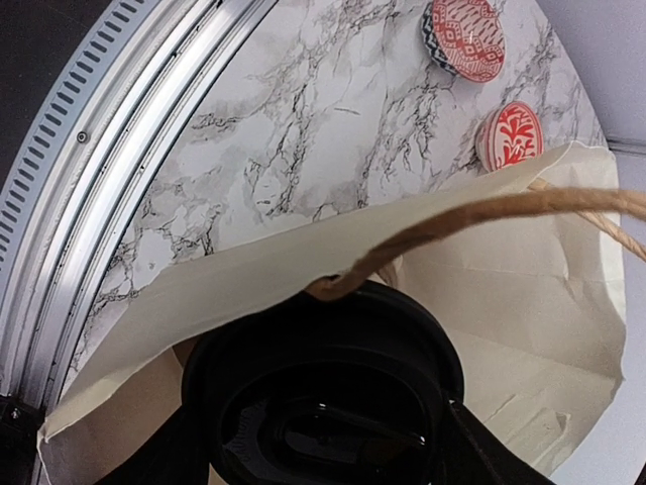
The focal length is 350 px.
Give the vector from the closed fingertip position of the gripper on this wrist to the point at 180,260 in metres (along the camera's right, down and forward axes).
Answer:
(-0.125, -0.034, 0.211)

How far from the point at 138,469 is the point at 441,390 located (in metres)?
0.076

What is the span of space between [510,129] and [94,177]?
0.486 meters

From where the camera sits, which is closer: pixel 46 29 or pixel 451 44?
pixel 46 29

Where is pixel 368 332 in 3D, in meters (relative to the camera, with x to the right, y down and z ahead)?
(0.013, 0.022, 0.081)

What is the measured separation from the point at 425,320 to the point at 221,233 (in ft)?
0.838

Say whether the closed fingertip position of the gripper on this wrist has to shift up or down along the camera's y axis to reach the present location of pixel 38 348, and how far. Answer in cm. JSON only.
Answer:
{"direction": "down", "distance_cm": 5.7}

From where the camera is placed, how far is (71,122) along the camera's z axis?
9.36 inches

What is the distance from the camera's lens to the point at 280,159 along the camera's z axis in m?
0.319

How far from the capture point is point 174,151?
27.9cm

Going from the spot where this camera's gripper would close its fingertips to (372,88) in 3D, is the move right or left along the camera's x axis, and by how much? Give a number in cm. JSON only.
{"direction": "right", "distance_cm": 6.0}

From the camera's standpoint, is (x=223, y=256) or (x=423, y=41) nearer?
(x=223, y=256)

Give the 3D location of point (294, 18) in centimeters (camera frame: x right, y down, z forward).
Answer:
(-2.0, -21.2, 28.8)

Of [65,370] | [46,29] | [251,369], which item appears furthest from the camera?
[65,370]

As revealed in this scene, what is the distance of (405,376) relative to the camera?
0.253 feet

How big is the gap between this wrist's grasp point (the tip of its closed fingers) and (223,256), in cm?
23.6

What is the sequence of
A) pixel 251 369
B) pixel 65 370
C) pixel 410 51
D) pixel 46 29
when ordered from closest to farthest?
pixel 251 369 → pixel 46 29 → pixel 65 370 → pixel 410 51

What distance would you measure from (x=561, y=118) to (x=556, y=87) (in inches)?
2.25

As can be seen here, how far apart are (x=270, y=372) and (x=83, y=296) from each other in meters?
0.288

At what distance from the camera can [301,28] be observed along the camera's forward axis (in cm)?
29.3

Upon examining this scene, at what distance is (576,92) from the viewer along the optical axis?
495mm

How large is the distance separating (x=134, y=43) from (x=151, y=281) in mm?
215

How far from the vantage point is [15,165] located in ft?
0.734

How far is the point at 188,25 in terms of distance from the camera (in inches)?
10.05

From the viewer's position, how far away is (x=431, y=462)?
79 millimetres

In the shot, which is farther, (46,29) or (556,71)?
(556,71)

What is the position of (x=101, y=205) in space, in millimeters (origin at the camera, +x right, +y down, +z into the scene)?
(-188, -30, 266)
